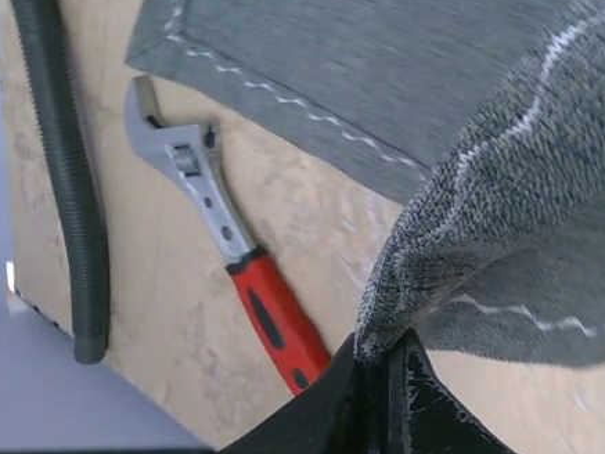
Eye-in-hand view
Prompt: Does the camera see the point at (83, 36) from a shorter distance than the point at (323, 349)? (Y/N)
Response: N.

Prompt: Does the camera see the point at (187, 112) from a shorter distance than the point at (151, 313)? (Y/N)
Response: Y.

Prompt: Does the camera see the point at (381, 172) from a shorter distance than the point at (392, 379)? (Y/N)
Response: N.

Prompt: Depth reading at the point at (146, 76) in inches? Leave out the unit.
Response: 15

